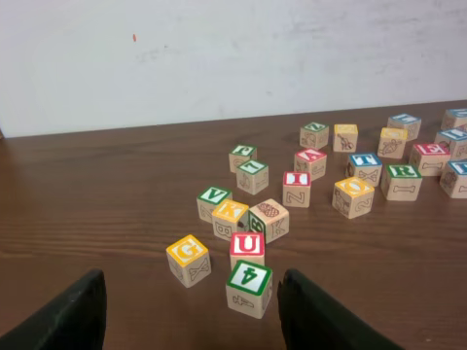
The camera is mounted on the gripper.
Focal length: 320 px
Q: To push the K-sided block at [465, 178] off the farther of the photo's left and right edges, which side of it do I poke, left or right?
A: Right
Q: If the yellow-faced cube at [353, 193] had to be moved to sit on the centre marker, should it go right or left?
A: Left
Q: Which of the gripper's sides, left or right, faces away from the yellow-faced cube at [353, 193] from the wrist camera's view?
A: Left
